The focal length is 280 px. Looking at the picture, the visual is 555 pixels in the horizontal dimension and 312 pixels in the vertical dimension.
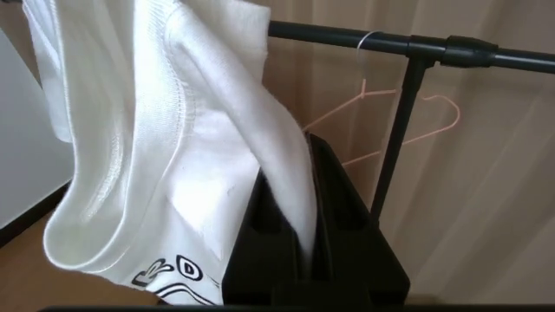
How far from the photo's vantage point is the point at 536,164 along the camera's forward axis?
623 millimetres

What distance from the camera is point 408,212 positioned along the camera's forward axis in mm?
890

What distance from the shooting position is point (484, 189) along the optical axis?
0.72 m

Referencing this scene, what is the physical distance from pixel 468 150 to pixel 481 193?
0.496ft

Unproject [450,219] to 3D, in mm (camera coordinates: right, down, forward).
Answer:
(537, 194, 841)

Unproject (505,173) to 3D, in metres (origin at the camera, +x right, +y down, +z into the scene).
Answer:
(0.563, 0.043, 0.670)

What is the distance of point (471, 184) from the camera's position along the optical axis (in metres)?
0.73

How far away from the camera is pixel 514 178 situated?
66.9 cm

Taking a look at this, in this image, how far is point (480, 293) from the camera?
1007 mm

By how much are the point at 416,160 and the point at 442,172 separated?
0.07 m

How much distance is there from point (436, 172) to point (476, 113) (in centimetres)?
19.7

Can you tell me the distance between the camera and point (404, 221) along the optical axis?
92.5 centimetres

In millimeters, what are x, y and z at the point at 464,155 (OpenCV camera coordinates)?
(473, -1, 687)

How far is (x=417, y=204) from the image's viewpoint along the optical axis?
0.85 m

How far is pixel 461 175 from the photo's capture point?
2.383 feet

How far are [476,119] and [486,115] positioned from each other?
1.9cm
